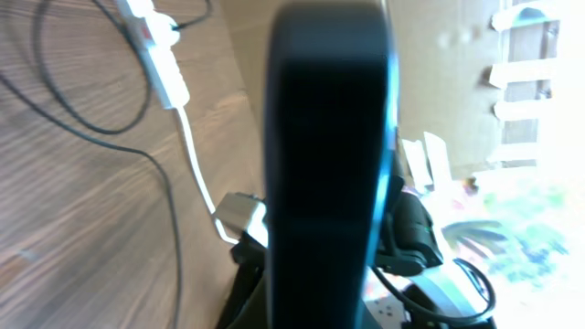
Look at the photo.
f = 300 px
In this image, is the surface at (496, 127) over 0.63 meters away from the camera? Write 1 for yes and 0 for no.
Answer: 1
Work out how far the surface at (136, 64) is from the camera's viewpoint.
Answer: approximately 48.1 centimeters
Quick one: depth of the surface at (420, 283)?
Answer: approximately 35.5 centimeters
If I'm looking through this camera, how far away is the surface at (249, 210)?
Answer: approximately 21.7 centimeters
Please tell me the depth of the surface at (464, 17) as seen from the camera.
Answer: approximately 79.6 centimeters
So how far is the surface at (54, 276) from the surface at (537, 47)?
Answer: approximately 113.0 centimeters
